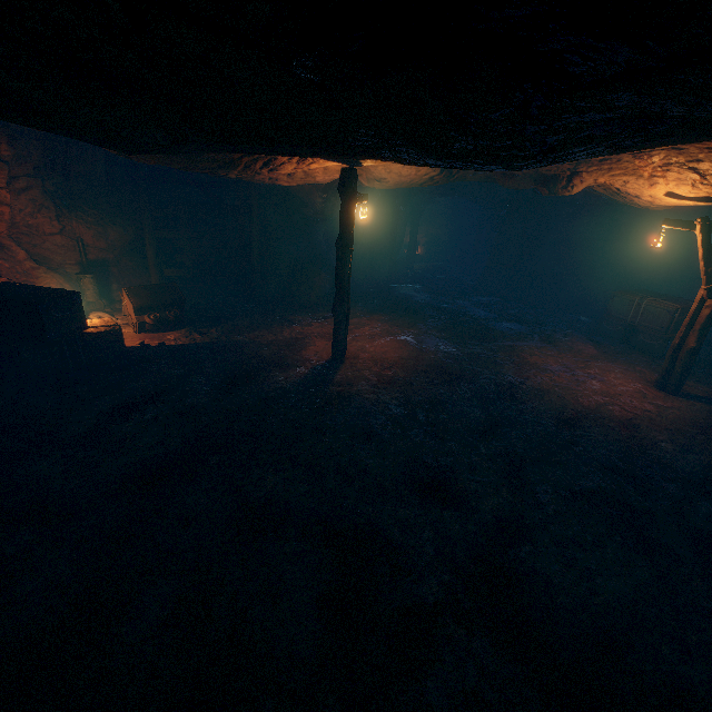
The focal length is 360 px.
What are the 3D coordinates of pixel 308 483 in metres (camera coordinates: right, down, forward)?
(-0.73, 1.97, 5.50)

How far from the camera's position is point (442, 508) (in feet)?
17.4

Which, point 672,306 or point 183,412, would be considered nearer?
point 183,412

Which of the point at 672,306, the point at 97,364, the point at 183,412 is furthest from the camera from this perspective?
the point at 672,306

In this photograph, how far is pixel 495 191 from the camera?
16234mm

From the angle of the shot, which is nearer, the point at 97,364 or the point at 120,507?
the point at 120,507

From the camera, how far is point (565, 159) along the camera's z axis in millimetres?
3393

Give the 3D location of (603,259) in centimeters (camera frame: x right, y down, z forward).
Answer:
(1132, -440, 1628)

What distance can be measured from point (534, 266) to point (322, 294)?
10.2m

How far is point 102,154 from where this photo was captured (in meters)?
10.7

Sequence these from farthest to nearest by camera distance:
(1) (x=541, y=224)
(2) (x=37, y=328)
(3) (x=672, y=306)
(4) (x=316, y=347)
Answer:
(1) (x=541, y=224) > (3) (x=672, y=306) > (4) (x=316, y=347) > (2) (x=37, y=328)

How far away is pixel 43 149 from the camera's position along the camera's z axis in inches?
371

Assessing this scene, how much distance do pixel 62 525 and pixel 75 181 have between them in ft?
37.0

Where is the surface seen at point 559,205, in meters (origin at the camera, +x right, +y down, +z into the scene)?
(8.65, -6.42, 15.16)

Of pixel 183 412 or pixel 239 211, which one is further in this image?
pixel 239 211

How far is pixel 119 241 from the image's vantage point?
12.3 metres

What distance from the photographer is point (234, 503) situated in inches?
202

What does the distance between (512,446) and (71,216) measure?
547 inches

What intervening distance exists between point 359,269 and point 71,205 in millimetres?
10903

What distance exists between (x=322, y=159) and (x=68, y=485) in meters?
7.98

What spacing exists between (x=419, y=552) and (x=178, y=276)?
1402 centimetres

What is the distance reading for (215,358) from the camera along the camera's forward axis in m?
9.23

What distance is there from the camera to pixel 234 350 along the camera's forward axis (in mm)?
9750
